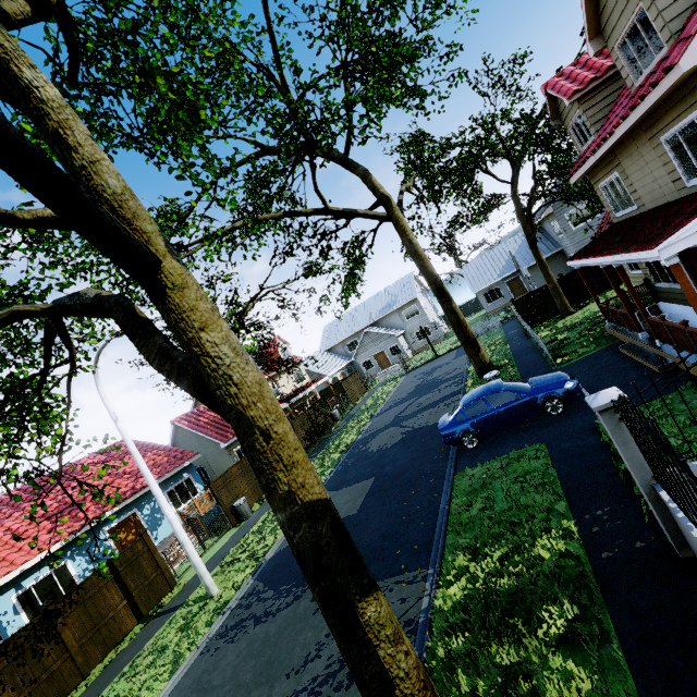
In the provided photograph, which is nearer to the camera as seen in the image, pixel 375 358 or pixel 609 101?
pixel 609 101

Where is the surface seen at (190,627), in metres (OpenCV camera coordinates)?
(-4.76, 8.39, 10.46)

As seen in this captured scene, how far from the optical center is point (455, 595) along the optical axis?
255 inches

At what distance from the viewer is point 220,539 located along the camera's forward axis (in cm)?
1642

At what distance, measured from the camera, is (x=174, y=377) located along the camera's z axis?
3227mm

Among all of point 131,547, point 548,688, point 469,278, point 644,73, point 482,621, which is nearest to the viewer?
point 548,688

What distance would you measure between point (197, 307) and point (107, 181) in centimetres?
144

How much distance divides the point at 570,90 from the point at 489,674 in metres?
15.2

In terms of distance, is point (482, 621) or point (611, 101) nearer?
point (482, 621)

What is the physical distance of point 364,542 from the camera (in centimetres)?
984

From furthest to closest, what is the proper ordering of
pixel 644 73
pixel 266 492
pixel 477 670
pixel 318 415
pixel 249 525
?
pixel 318 415 > pixel 249 525 > pixel 644 73 > pixel 477 670 > pixel 266 492

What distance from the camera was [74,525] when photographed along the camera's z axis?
615 inches

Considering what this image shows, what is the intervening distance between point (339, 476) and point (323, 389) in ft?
74.3

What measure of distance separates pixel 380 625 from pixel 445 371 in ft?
78.1

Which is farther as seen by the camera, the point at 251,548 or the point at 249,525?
the point at 249,525

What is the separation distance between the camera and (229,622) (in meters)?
9.73

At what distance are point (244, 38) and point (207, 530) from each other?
63.4 ft

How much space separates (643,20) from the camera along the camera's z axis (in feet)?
23.8

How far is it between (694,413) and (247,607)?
12.1m

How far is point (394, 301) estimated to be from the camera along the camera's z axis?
44500mm

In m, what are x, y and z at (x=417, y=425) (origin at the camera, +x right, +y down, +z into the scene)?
(3.43, 3.81, 17.30)

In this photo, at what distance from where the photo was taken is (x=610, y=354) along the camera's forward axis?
12.4 meters

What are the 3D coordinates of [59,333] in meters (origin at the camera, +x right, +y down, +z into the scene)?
(-4.51, -0.23, 5.44)
